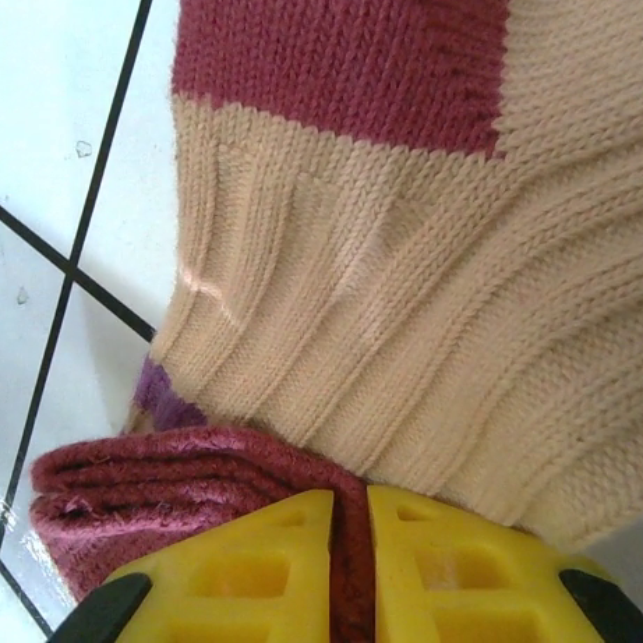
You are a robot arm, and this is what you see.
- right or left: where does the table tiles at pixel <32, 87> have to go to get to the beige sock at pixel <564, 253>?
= right
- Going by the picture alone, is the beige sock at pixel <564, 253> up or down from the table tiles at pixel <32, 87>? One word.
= down
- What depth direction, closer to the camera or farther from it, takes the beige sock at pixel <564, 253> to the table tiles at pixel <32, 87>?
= farther
